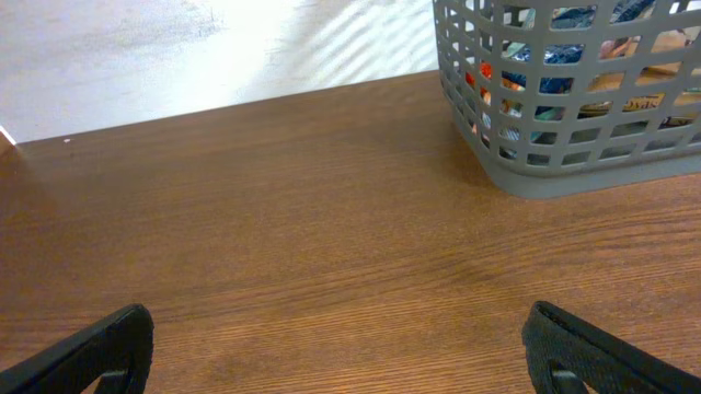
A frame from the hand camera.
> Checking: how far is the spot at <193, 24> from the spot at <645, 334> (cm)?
My estimate is 62.5 centimetres.
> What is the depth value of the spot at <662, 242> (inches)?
Roughly 11.0 inches.
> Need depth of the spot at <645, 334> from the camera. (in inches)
Around 9.0 inches.
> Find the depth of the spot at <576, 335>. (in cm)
Roughly 7.3 centimetres.
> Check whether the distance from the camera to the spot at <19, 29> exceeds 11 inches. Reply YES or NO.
YES
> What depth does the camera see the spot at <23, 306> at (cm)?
32.1 centimetres or so.
